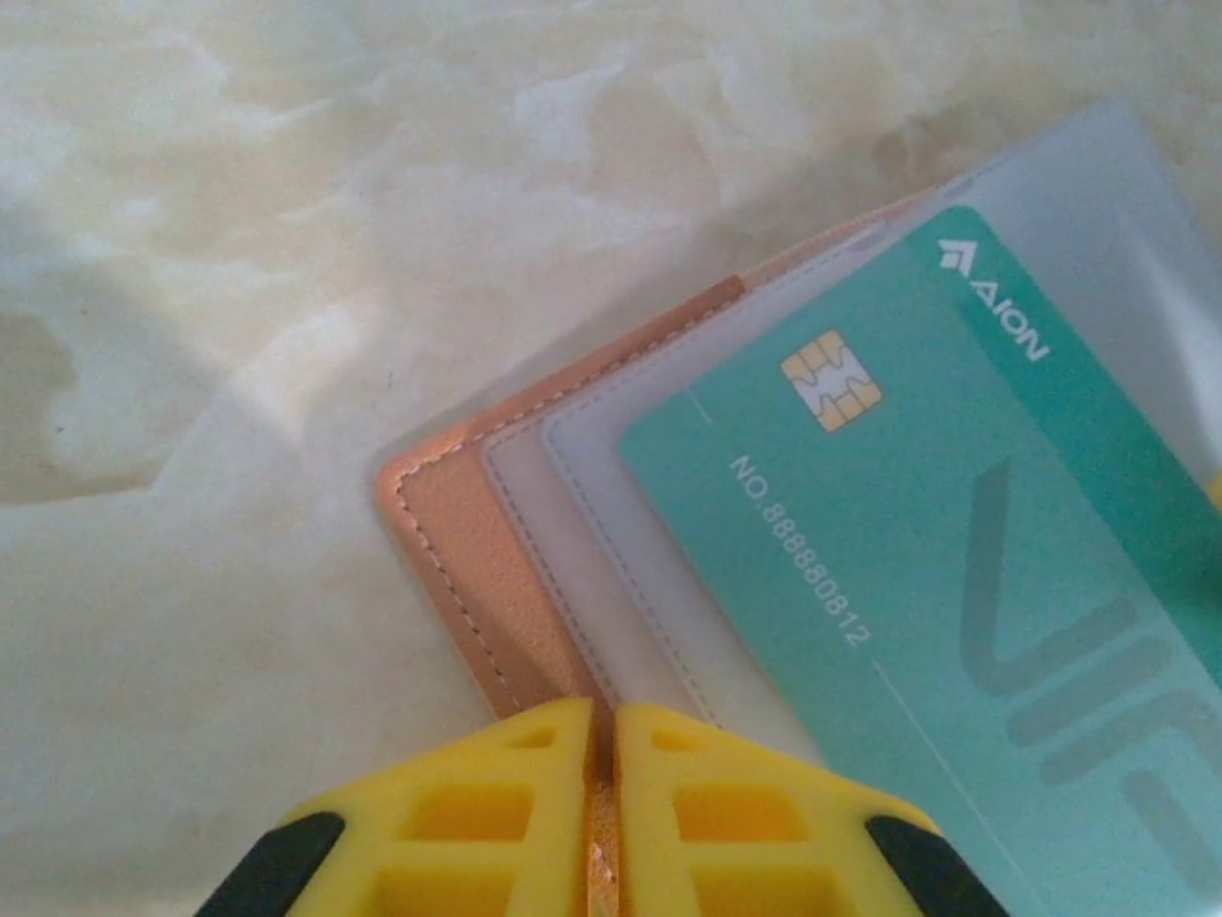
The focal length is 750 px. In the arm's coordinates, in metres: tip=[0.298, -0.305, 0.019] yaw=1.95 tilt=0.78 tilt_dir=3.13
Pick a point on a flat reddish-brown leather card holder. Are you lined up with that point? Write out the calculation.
Flat reddish-brown leather card holder: at (449, 553)
Spot straight below the gripper: (589, 735)
Offset right in the picture ≈ -0.020 m
Offset up in the picture ≈ 0.023 m
Picture right, in the arm's axes = (cos(yaw), sin(yaw)) = (cos(1.95), sin(1.95)) = (-0.370, 0.929)
Picture up, in the arm's axes = (-sin(yaw), cos(yaw)) = (-0.929, -0.370)
Move = offset right × picture right + offset up × picture up = -0.020 × (-0.370, 0.929) + 0.023 × (-0.929, -0.370) = (-0.014, -0.027) m
Target = tip + move = (0.298, -0.305) + (-0.014, -0.027) = (0.284, -0.332) m
Length of the move = √((-0.014)² + (-0.027)²) = 0.030 m
Lined up (within 0.02 m)? 0.030 ≥ 0.02, so no
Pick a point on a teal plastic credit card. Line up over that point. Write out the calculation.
Teal plastic credit card: at (957, 574)
Spot straight below the gripper: (589, 735)
Offset right in the picture ≈ 0.033 m
Offset up in the picture ≈ 0.019 m
Picture right, in the arm's axes = (cos(yaw), sin(yaw)) = (cos(1.95), sin(1.95)) = (-0.370, 0.929)
Picture up, in the arm's axes = (-sin(yaw), cos(yaw)) = (-0.929, -0.370)
Move = offset right × picture right + offset up × picture up = 0.033 × (-0.370, 0.929) + 0.019 × (-0.929, -0.370) = (-0.030, 0.024) m
Target = tip + move = (0.298, -0.305) + (-0.030, 0.024) = (0.268, -0.281) m
Length of the move = √((-0.030)² + 0.024²) = 0.038 m
Already lined up (within 0.02 m)? 0.038 ≥ 0.02, so no
